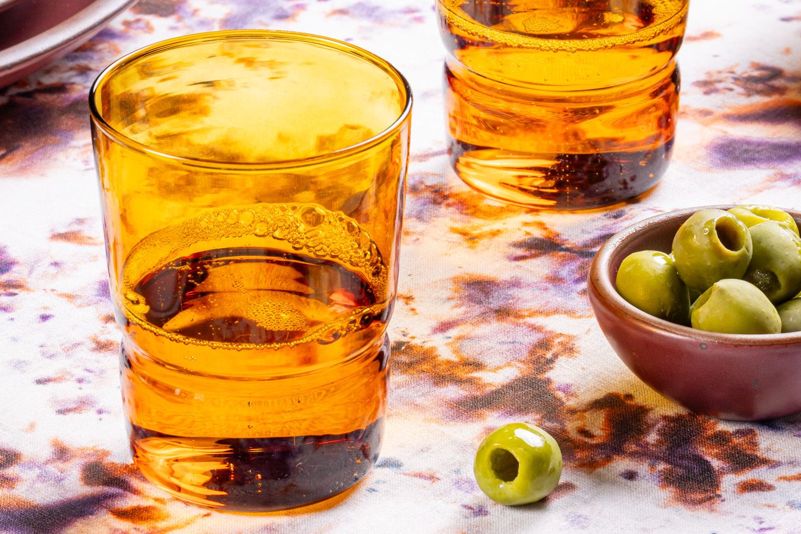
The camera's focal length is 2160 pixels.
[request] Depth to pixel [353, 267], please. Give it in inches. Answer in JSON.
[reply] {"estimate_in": 18.5}
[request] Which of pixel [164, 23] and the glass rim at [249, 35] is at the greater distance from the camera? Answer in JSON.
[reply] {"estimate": "pixel [164, 23]"}
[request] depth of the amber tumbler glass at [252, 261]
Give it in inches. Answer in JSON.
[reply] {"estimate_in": 18.6}
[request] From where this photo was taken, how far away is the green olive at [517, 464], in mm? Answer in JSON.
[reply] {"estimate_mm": 480}
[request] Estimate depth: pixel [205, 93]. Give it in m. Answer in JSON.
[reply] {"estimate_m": 0.495}
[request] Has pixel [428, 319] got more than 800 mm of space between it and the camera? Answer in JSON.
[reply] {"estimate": false}
